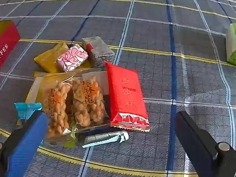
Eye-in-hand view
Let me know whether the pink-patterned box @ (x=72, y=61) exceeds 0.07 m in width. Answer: No
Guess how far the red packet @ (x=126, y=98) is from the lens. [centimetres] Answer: 21.5 cm
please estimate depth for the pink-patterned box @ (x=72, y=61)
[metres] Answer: 0.259 m
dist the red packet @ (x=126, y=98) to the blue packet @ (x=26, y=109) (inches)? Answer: 5.3 in
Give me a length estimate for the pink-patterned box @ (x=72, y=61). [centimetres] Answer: 5.0 cm
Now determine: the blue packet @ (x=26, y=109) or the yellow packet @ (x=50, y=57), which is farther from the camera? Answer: The yellow packet
